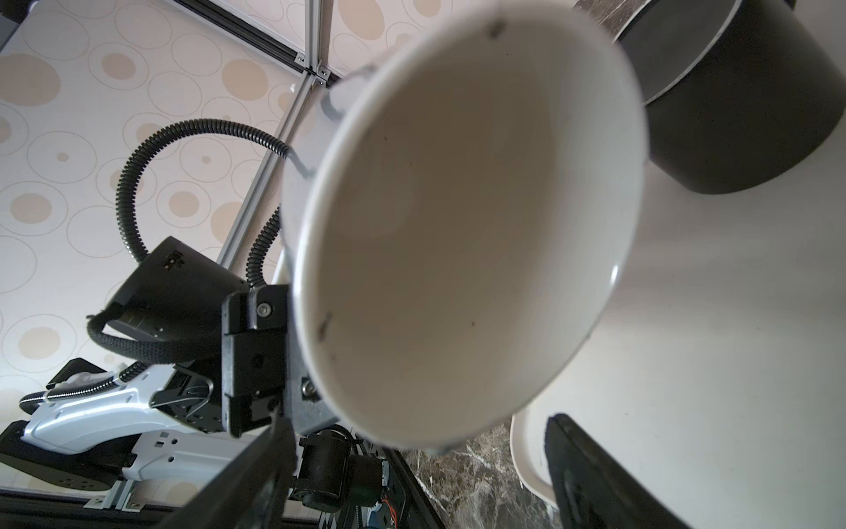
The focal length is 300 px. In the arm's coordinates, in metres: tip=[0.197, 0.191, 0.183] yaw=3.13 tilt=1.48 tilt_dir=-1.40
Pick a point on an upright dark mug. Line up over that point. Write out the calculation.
Upright dark mug: pixel (742, 114)
Where the gripper would land: (728, 506)
Gap right in the image ~ 0.131 m
Gap up in the image ~ 0.118 m
Image right, in the arm's axes = (cos(yaw), sin(yaw)) = (cos(3.13), sin(3.13)) = (-1.000, 0.012)
Image up, in the arm's axes = (-sin(yaw), cos(yaw)) = (-0.012, -1.000)
Move = gap right * image right + gap up * image up = 0.131 * (-1.000, 0.012) + 0.118 * (-0.012, -1.000) = (-0.132, -0.116) m
Goal = tip + move = (0.197, 0.191) + (-0.132, -0.116) = (0.065, 0.075) m
Distance to move = sqrt((-0.132)**2 + (-0.116)**2) = 0.176 m
Lined up before the move (within 0.02 m)? 0.176 >= 0.02, so no
